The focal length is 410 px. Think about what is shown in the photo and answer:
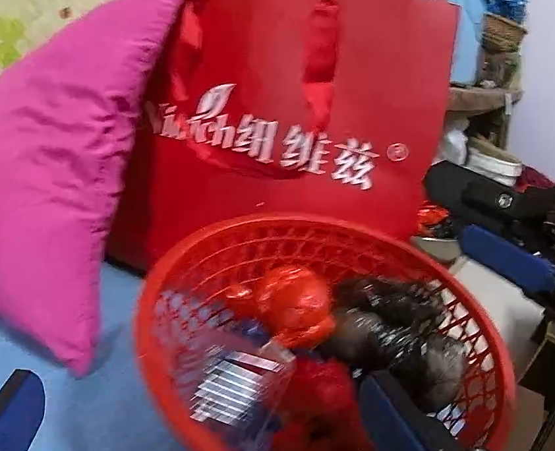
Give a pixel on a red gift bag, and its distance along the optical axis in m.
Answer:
(299, 126), 0.333 m

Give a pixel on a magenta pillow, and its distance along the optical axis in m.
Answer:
[42,186], 0.297 m

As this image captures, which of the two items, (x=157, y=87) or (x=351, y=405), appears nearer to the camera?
(x=351, y=405)

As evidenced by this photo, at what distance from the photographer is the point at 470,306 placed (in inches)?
10.74

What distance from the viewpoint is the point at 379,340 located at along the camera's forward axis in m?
0.266

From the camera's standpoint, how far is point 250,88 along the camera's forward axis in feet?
1.134

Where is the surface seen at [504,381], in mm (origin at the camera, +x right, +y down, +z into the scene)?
(146, 90, 210)

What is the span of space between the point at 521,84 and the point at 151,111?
1.931 m

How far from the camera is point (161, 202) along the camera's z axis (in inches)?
16.07

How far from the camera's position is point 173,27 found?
351 mm

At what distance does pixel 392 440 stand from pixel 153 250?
0.374 metres

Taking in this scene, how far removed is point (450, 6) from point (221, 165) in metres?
0.247

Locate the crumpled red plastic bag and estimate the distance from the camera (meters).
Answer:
(296, 301), 0.253 meters

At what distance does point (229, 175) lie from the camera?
1.203 feet

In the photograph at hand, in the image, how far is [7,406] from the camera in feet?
0.246

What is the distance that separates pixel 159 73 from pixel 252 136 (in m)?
0.121

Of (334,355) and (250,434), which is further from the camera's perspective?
(334,355)

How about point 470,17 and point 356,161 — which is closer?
point 356,161

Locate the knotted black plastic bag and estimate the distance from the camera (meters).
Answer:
[398,331], 0.271 meters

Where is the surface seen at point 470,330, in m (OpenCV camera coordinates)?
(0.145, 0.072, 0.267)

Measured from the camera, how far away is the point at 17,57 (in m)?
0.573

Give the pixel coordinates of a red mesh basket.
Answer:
(174,285)
